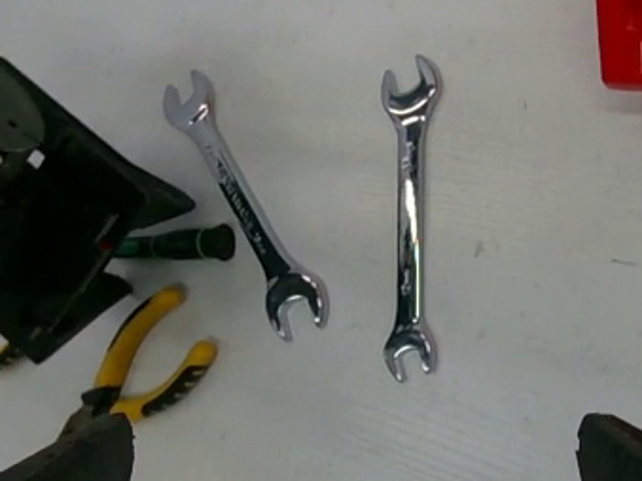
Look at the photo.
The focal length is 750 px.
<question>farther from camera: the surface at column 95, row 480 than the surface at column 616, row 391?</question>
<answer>nope</answer>
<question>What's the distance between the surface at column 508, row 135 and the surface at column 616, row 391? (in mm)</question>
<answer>~119 millimetres</answer>
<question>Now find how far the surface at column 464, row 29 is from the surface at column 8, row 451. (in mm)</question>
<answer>~386 millimetres</answer>
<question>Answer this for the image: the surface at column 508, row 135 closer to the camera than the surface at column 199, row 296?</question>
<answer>yep</answer>
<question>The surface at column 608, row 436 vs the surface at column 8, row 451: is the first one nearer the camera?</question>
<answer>yep</answer>
